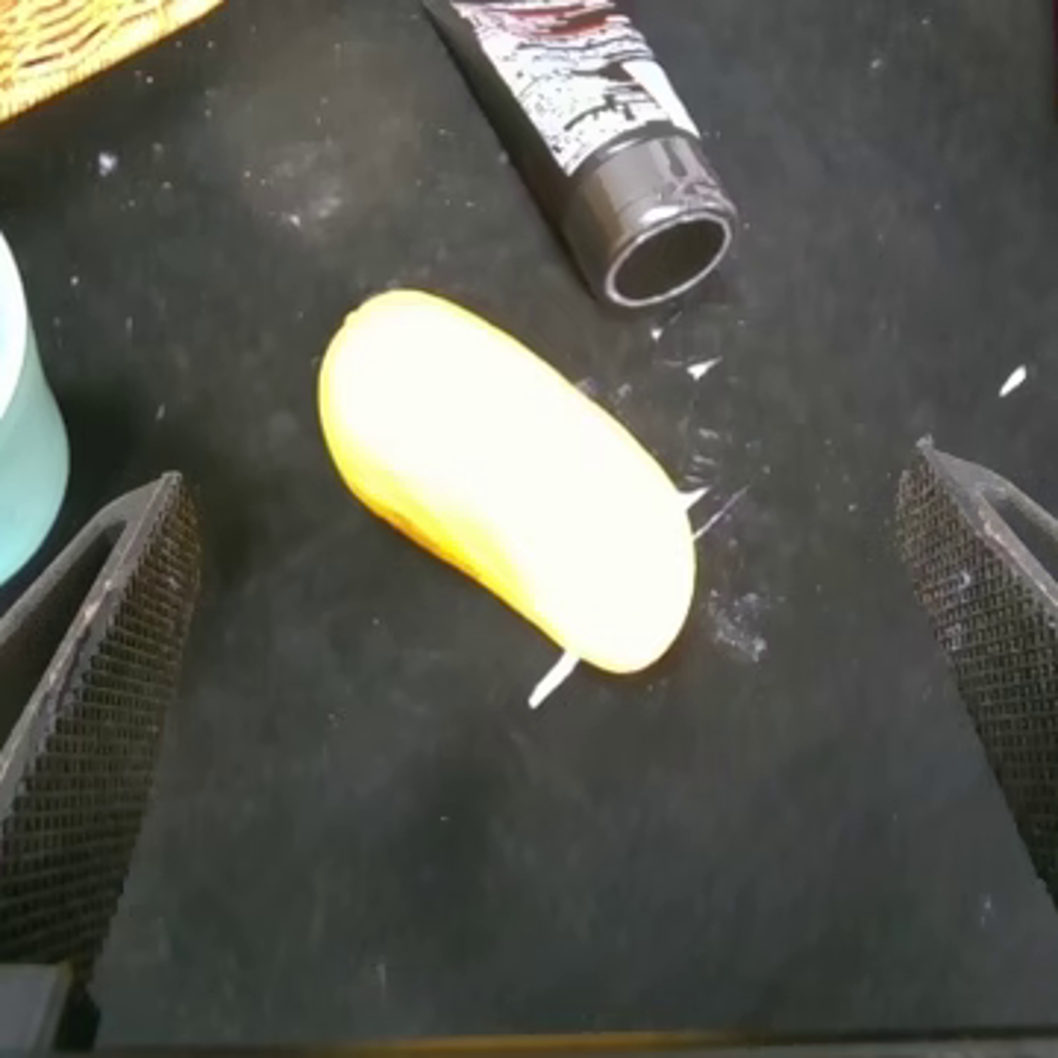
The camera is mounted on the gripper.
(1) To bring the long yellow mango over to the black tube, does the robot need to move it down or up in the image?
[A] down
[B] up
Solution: [B]
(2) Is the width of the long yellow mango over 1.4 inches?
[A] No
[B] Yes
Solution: [B]
